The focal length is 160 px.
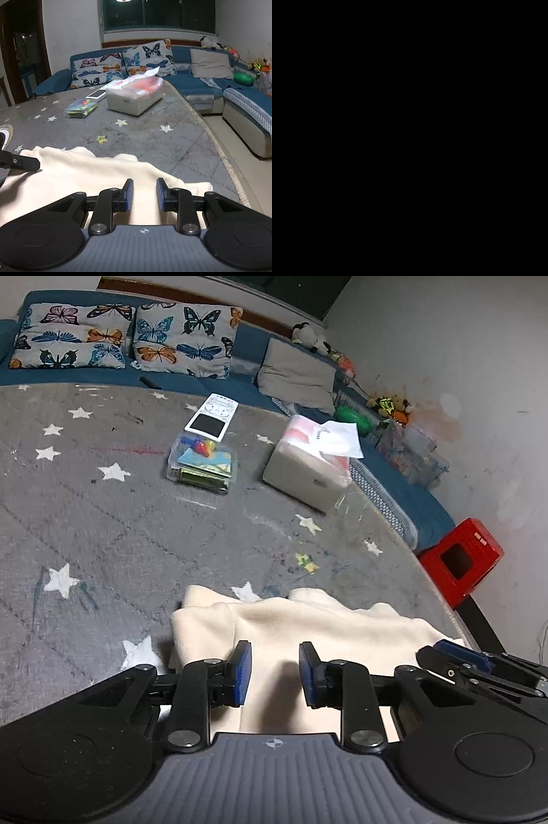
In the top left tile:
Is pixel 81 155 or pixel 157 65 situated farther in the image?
pixel 157 65

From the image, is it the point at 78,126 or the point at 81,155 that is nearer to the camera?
the point at 81,155

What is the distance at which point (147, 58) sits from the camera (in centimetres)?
170.4

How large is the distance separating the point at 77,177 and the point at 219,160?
196 mm

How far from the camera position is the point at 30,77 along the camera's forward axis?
2681mm

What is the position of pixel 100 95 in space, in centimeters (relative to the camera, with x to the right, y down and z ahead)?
(-9.7, -11.1, 41.1)

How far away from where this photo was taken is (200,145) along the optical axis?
0.24 meters

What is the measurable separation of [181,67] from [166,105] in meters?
1.79

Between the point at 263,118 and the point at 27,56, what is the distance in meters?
4.72

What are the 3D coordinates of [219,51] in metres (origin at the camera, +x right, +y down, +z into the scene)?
(1.183, -1.256, 1.777)

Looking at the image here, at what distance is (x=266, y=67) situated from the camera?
1.28m

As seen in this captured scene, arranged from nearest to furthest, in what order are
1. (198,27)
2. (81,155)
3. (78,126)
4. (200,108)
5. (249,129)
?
(81,155) → (78,126) → (249,129) → (200,108) → (198,27)

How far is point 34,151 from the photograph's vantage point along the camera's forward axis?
0.21 m

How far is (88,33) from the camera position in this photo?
166.9 cm

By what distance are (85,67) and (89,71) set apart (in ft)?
0.29

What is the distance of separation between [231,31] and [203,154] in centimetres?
280.4

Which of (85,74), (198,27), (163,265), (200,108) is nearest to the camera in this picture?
(163,265)

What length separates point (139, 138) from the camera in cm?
26.5

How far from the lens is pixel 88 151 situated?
22.2 centimetres

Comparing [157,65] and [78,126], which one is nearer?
[78,126]

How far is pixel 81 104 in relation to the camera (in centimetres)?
36.5

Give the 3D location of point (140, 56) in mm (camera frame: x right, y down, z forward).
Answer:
(41, -962, 1698)

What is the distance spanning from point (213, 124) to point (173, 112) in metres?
1.32
